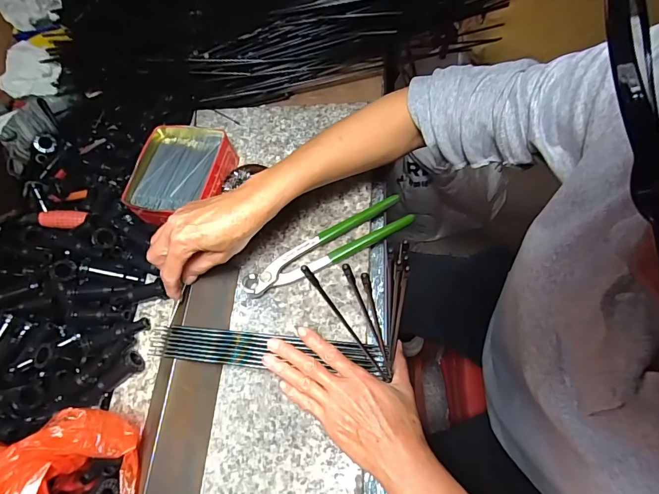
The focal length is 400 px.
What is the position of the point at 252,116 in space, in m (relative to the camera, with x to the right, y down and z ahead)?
(-0.107, -0.182, 0.550)

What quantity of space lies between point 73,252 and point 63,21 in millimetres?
386

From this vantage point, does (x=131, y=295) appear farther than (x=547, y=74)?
Yes

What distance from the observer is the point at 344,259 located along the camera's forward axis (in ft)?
1.448

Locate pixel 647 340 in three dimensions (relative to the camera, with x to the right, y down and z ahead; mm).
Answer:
(163, 48, 203)

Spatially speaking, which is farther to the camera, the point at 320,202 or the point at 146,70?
the point at 146,70

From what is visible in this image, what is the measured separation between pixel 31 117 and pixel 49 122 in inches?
0.72

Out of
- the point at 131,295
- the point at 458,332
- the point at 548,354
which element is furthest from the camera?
the point at 458,332

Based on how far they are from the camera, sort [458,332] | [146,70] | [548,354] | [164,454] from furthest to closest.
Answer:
[458,332], [146,70], [164,454], [548,354]

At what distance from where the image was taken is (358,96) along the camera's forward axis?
595 millimetres

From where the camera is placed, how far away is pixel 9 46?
598 millimetres

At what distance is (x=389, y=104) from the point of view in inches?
15.40

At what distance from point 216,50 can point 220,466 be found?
1.735 feet

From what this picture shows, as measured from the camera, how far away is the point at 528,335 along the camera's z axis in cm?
30.3

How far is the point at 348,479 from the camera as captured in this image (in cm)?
34.9

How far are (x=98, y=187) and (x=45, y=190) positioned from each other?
0.244 feet

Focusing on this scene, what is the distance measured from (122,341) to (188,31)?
42.9 centimetres

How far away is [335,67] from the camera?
0.588 m

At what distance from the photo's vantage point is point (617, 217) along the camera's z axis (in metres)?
0.240

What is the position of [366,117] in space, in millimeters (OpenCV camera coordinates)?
(36, -127, 385)

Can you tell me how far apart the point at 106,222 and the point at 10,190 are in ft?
0.463

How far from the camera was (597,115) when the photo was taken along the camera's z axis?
25.0 centimetres

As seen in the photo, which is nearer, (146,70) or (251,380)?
(251,380)
